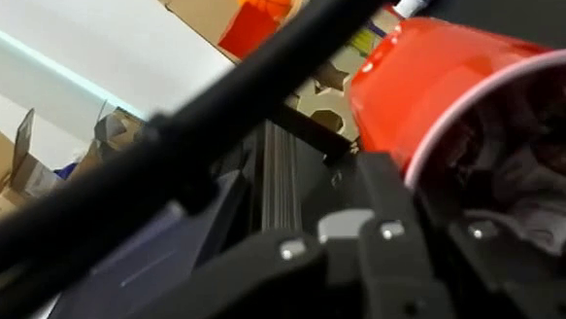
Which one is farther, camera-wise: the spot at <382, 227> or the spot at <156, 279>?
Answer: The spot at <156, 279>.
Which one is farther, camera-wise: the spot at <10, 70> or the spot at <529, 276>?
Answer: The spot at <10, 70>.
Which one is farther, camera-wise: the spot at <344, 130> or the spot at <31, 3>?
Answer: The spot at <31, 3>.
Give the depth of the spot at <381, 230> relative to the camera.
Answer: 5.1 inches.
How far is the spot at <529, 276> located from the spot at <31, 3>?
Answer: 65.4 inches.
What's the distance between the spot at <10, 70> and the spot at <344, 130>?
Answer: 44.5 inches.
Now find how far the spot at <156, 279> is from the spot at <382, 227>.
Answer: 25.2 inches.
